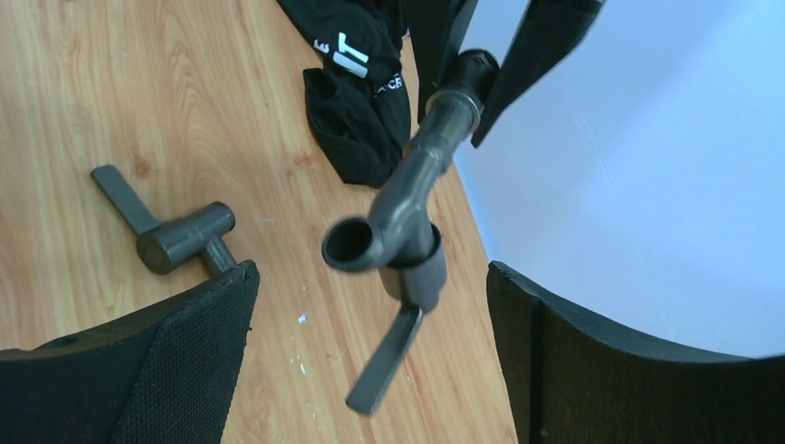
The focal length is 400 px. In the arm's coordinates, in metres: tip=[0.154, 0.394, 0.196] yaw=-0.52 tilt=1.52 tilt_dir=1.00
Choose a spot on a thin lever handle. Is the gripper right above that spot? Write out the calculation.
Thin lever handle: at (367, 395)
Going straight down, the gripper lands at: (372, 271)
Offset right in the image ≈ 0.028 m
Offset up in the image ≈ -0.035 m
Image right, in the arm's axes = (cos(yaw), sin(yaw)) = (cos(-0.52), sin(-0.52)) = (0.868, -0.497)
Image up, in the arm's axes = (-sin(yaw), cos(yaw)) = (0.497, 0.868)
Move = offset right * image right + offset up * image up = 0.028 * (0.868, -0.497) + (-0.035) * (0.497, 0.868) = (0.007, -0.044) m
Target = tip + move = (0.154, 0.394) + (0.007, -0.044) = (0.161, 0.350) m
Distance to move = sqrt(0.007^2 + (-0.044)^2) = 0.045 m
Lined up (within 0.02 m)? 0.045 >= 0.02, so no
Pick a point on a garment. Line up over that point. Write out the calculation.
Garment: at (358, 110)
Going straight down, the gripper lands at: (372, 271)
Offset right in the image ≈ 0.125 m, ignoring height (the point only appears left of the landing spot because of the viewpoint)
Offset up in the image ≈ 0.330 m
Image right, in the arm's axes = (cos(yaw), sin(yaw)) = (cos(-0.52), sin(-0.52)) = (0.868, -0.497)
Image up, in the arm's axes = (-sin(yaw), cos(yaw)) = (0.497, 0.868)
Move = offset right * image right + offset up * image up = 0.125 * (0.868, -0.497) + 0.330 * (0.497, 0.868) = (0.273, 0.224) m
Target = tip + move = (0.154, 0.394) + (0.273, 0.224) = (0.427, 0.618) m
Distance to move = sqrt(0.273^2 + 0.224^2) = 0.353 m
Lined up already (within 0.02 m)? 0.353 >= 0.02, so no
